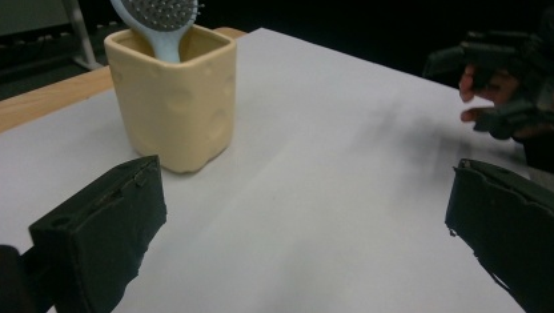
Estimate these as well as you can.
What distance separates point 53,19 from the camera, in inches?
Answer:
53
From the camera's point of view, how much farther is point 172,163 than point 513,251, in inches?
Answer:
8
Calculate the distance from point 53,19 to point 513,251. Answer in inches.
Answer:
72
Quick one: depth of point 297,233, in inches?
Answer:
10
